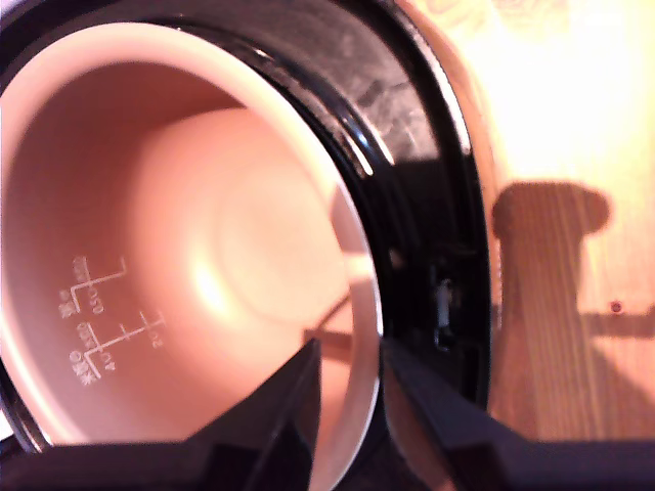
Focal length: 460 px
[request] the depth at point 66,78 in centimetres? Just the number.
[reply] 14.1
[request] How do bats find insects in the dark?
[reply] Many bats make high-pitched calls and listen for the echoes.
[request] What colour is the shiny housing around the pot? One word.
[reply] Black
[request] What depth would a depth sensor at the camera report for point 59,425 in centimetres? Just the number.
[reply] 17.7
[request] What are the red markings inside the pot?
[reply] The markings are white, not red.
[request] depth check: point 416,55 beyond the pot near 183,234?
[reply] Nope
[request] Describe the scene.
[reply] A gripper's dark jaws are at the rim of a round pot with white measuring marks inside, which sits in a glossy housing like a rice cooker's. The cooker stands on a brightly lit wooden surface. A dark shadow falls across the wood on the right.
